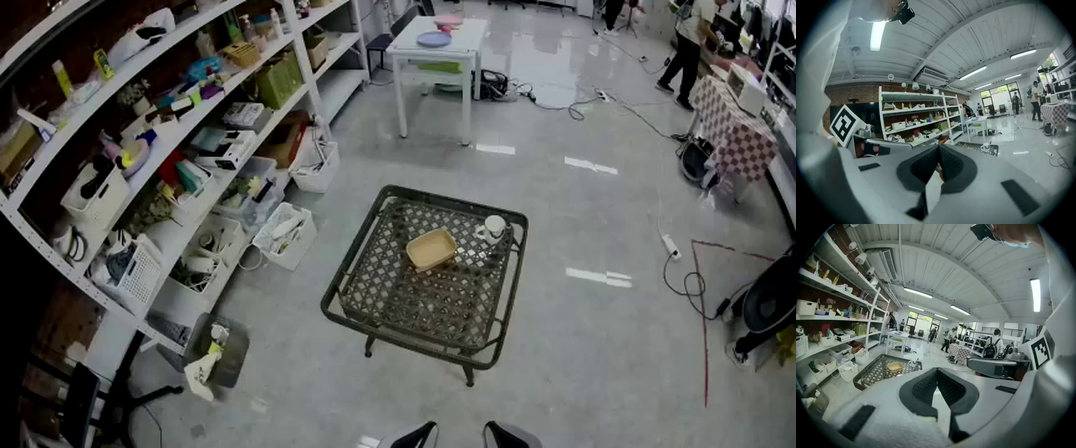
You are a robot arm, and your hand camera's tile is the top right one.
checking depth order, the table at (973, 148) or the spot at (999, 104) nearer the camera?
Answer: table at (973, 148)
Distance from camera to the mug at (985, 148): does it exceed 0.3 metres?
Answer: Yep
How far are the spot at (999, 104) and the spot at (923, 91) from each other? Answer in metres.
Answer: 5.41
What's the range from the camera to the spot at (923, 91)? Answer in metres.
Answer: 2.65
